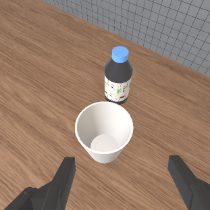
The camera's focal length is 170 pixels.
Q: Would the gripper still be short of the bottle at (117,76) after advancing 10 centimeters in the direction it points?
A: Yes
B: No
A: A
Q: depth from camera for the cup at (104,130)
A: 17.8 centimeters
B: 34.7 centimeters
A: B
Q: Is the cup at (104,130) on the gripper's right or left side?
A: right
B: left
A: B
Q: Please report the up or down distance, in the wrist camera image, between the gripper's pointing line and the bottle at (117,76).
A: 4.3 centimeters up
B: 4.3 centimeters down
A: A
